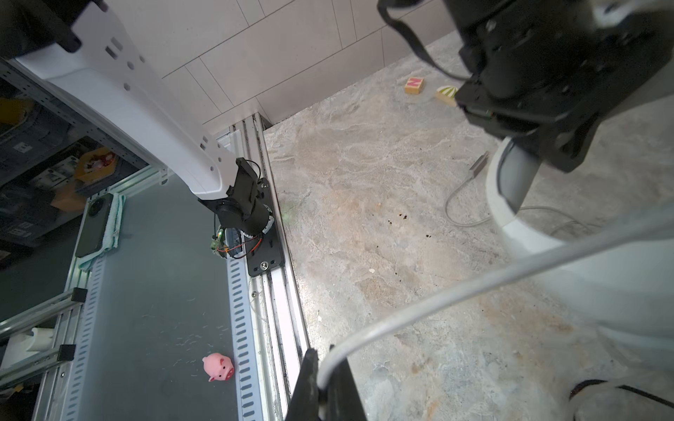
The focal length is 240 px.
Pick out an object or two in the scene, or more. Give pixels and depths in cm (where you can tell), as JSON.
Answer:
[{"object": "dark shelf", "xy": [35, 151]}, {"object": "grey cable", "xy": [438, 295]}, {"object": "pink pig toy", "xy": [218, 366], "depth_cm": 34.2}]

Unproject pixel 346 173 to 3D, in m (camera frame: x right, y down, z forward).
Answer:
(0.017, -0.067, 0.480)

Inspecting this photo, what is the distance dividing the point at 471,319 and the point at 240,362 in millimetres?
352

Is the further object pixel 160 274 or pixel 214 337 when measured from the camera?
pixel 160 274

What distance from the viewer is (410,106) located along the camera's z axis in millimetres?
512

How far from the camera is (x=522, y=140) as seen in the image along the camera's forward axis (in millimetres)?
176

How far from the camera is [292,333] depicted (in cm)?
36.7

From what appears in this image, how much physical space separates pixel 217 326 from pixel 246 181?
24.8 centimetres

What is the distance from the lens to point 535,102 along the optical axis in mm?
159

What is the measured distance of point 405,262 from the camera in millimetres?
375

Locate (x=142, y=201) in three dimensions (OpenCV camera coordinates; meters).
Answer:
(-0.519, -0.021, 0.605)

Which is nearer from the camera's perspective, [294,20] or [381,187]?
[381,187]

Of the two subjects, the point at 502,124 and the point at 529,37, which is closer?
the point at 529,37

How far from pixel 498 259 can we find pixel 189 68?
0.675 m

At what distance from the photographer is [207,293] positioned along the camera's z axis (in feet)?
1.425

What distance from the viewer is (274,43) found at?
535 millimetres

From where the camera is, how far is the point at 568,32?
0.144 metres

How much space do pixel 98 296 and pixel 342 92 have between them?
71.9cm
